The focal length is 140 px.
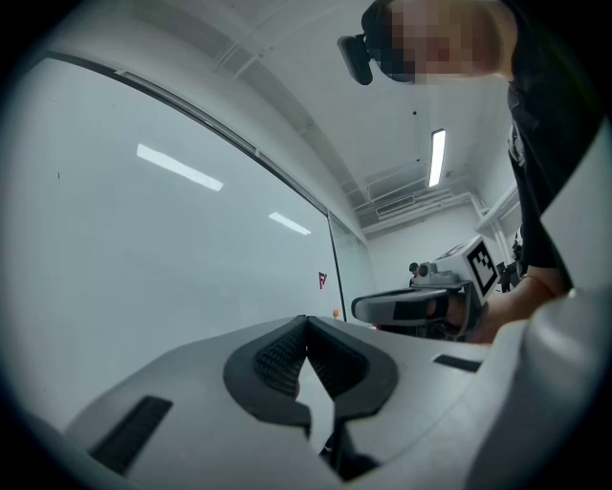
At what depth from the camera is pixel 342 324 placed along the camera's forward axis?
9.0 cm

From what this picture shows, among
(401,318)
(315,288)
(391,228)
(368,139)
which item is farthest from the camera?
(391,228)

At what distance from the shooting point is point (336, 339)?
0.232 feet

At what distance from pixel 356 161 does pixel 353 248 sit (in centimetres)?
158.1

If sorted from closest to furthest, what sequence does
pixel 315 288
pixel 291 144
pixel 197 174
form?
1. pixel 197 174
2. pixel 315 288
3. pixel 291 144

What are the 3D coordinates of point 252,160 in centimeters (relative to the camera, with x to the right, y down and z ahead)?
(-15.0, -23.9, 35.9)

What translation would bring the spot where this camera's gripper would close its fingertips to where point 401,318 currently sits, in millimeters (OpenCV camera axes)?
(88, 21, 11)

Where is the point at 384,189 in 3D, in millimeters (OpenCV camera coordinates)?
(1839, -1286, 3004)

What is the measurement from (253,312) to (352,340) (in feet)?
0.737

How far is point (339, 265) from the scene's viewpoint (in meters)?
1.773

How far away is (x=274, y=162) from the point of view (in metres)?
1.126

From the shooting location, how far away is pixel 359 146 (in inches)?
80.21

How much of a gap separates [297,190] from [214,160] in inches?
12.74

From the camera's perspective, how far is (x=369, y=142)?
6.417 ft

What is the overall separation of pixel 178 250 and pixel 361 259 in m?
2.915

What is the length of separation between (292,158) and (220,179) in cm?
142.8

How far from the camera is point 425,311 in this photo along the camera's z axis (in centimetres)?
11.5

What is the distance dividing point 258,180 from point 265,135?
3.822 ft

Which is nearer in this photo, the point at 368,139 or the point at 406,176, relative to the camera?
the point at 368,139

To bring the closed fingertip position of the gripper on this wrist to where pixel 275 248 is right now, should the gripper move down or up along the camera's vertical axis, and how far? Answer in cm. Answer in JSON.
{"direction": "up", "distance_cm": 4.5}

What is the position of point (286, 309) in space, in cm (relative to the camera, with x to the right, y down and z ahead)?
(-4.5, 14.6, 30.8)

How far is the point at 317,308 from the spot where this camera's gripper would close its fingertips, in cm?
33.1

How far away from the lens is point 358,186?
9.447 feet

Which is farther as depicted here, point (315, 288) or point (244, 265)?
point (315, 288)

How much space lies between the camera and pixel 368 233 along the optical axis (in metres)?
3.716

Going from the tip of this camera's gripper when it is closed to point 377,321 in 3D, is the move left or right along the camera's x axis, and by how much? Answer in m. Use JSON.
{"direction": "right", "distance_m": 0.064}

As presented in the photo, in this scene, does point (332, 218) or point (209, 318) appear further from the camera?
point (332, 218)
